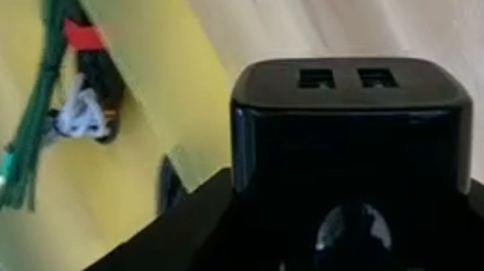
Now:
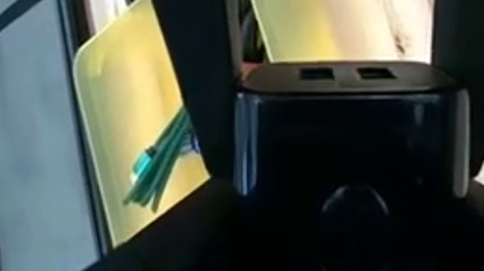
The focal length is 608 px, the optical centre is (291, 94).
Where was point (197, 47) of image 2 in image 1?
moved
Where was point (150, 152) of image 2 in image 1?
[10, 148]
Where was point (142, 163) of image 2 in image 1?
[5, 162]
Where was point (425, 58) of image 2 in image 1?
out of view
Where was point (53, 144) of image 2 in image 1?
out of view
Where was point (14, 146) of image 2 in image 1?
out of view
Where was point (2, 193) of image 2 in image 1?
out of view
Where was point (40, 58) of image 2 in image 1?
out of view
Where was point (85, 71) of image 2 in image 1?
out of view
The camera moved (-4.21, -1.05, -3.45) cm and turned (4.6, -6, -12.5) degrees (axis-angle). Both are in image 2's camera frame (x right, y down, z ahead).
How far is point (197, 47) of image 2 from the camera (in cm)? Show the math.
Match in image 1: it moved, so can't triangulate
Estimated depth ~ 8.4 cm
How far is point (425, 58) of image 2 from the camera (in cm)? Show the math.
Match in image 1: out of view, so can't triangulate
Estimated depth ~ 32.6 cm
